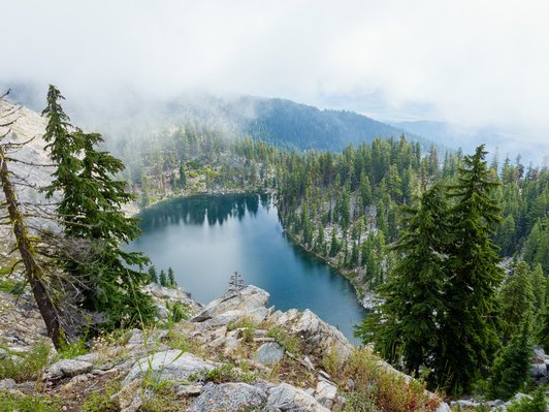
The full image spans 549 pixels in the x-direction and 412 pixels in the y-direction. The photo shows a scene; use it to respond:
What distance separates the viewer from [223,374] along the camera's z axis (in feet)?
22.1

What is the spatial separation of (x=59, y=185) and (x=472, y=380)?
21980 mm

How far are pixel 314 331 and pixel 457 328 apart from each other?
928 cm

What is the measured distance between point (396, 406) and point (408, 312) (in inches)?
428

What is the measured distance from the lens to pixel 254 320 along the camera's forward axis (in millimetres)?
12310

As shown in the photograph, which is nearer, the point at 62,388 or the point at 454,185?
the point at 62,388

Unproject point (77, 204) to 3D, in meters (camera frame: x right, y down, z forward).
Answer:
(-8.72, -0.04, 15.32)

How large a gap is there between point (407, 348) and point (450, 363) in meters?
2.45

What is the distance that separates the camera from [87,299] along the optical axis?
1597cm

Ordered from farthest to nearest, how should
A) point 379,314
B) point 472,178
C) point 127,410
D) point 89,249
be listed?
point 379,314, point 472,178, point 89,249, point 127,410

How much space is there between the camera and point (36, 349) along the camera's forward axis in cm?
837

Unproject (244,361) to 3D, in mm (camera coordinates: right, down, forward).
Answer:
(-631, 3237, 7181)

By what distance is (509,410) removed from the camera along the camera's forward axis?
10.9m

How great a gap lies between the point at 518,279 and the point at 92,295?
1357 inches

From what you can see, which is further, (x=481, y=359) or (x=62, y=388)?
(x=481, y=359)

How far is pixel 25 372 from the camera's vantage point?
7643 mm

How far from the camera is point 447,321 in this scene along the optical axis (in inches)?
666

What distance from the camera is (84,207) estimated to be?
15.2 meters

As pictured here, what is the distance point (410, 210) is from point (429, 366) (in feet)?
26.6

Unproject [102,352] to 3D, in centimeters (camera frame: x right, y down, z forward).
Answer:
(-407, 347, 818)

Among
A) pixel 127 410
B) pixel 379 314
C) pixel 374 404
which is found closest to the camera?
pixel 127 410

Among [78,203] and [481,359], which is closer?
[78,203]

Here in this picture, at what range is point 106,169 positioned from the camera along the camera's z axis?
1720 cm
